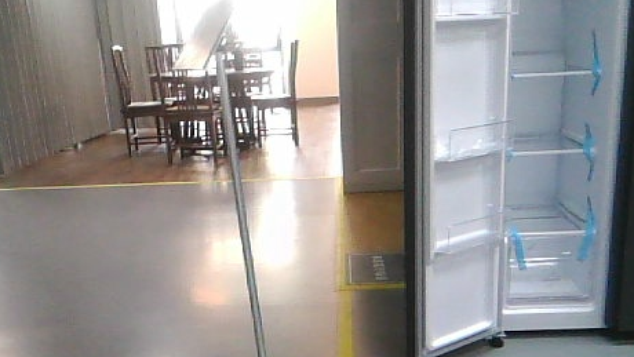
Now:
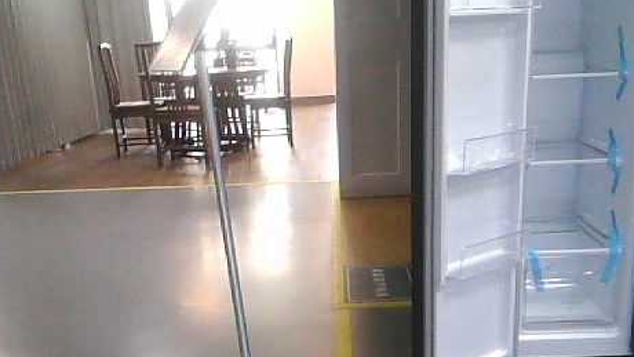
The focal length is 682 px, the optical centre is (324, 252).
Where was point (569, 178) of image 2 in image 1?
[551, 168]
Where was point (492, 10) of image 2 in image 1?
[474, 15]
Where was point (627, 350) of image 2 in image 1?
[602, 323]
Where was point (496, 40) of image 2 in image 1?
[479, 42]
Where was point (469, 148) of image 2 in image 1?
[454, 137]
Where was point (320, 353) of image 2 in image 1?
[324, 328]
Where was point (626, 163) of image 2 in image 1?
[599, 153]
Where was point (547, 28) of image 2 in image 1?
[531, 31]
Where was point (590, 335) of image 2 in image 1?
[568, 310]
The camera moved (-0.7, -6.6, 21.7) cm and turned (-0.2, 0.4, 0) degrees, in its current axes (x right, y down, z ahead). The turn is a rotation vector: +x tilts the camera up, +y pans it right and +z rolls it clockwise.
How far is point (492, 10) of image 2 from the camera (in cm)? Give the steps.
Match in image 1: (474, 15)
Lens distortion: small
Without the rotation = (474, 15) rotated by (0.2, -0.4, 0) degrees = (469, 13)
Disparity in x = 469 − 492 = -23 px
Pixels from centre = 469 − 324 = 145 px
Depth = (focal length × move right − pixels from centre × move ahead) ÷ disparity = (682 × (-0.7) − 145 × 21.7) ÷ (-23) = (-477.4 − 3146.5) ÷ (-23) = -3623.9 ÷ (-23) = 157.6 cm
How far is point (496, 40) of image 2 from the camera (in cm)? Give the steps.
Match in image 1: (479, 42)
Lens distortion: small
Without the rotation = (479, 42) rotated by (0.2, -0.4, 0) degrees = (474, 40)
Disparity in x = 474 − 496 = -22 px
Pixels from centre = 474 − 324 = 150 px
Depth = (focal length × move right − pixels from centre × move ahead) ÷ disparity = (682 × (-0.7) − 150 × 21.7) ÷ (-22) = (-477.4 − 3255) ÷ (-22) = -3732.4 ÷ (-22) = 169.7 cm
